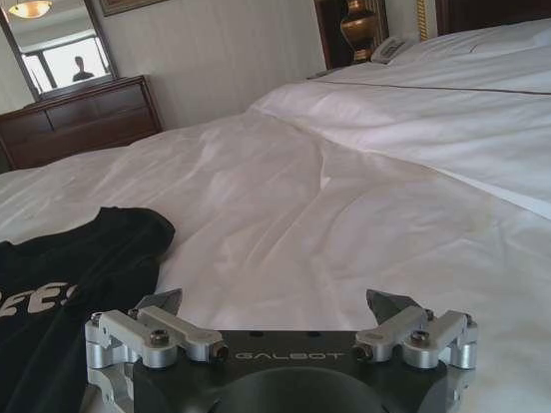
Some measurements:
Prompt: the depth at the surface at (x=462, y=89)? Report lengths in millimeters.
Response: roughly 643mm

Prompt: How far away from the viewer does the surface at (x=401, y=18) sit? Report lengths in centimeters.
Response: roughly 220.5cm

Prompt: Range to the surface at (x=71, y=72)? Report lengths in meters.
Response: roughly 3.041m

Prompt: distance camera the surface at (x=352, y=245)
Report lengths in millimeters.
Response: roughly 404mm

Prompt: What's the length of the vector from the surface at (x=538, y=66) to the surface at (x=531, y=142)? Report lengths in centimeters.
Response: roughly 22.6cm

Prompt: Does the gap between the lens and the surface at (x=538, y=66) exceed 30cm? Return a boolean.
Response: true

